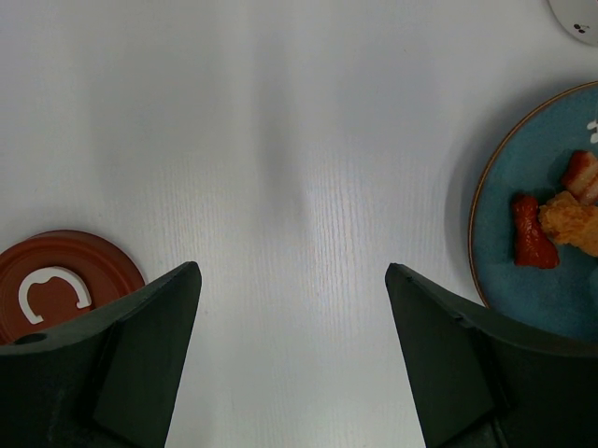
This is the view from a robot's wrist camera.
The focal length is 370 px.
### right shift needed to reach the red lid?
no

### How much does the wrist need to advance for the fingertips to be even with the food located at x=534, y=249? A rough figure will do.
9 centimeters

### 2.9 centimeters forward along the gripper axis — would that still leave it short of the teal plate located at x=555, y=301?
yes

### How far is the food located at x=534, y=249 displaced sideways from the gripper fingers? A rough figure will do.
18 centimeters to the right

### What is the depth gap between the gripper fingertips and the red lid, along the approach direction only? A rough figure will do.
6 centimeters

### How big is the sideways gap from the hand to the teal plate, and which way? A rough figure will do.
22 centimeters to the right

